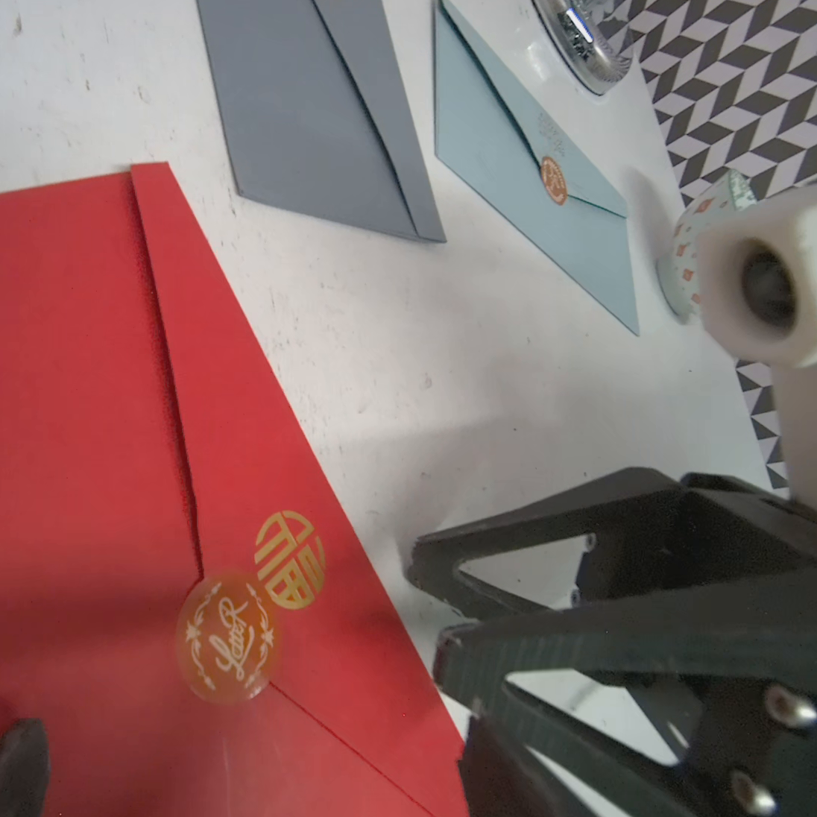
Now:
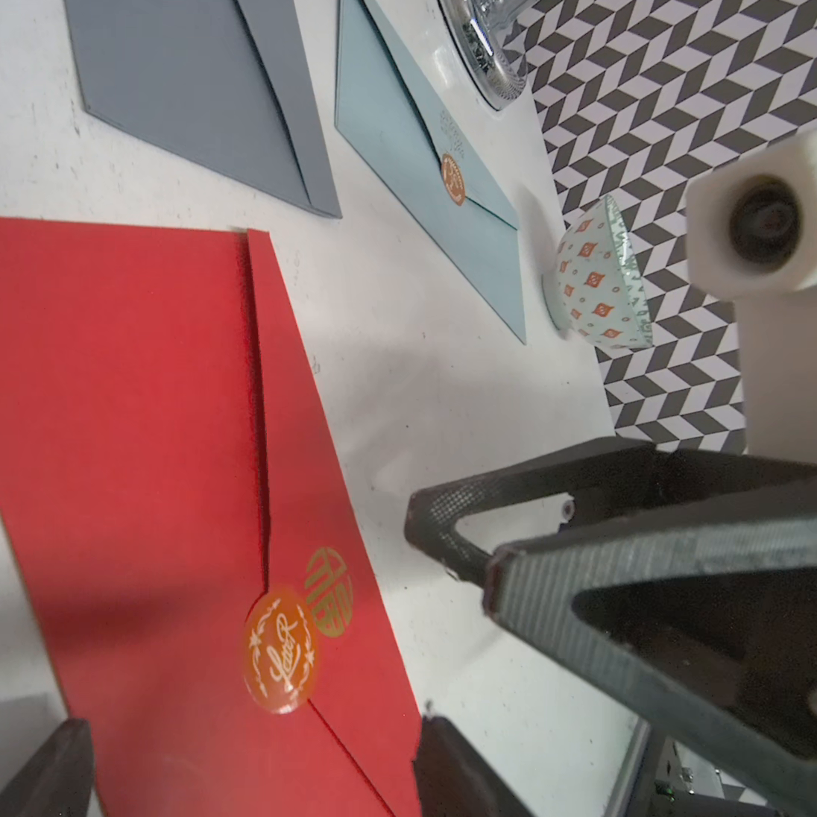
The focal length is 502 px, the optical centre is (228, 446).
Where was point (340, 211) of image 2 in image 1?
[444, 235]
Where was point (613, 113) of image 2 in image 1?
[739, 72]
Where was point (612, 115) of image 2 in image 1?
[738, 73]
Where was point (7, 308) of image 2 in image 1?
[196, 362]
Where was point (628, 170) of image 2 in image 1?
[759, 131]
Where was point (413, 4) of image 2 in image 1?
[505, 10]
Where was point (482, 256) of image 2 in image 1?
[588, 252]
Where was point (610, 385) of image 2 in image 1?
[744, 368]
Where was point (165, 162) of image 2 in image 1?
[295, 223]
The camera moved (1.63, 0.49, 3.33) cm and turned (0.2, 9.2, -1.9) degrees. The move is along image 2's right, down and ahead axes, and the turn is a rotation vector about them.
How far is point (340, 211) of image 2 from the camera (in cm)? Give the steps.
Match in image 1: (444, 235)
Lens distortion: small, but non-square pixels can throw off triangulation
Estimated depth ≈ 21.5 cm
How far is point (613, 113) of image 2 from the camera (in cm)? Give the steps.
Match in image 1: (739, 72)
Lens distortion: small, but non-square pixels can throw off triangulation
Estimated depth ≈ 55.4 cm
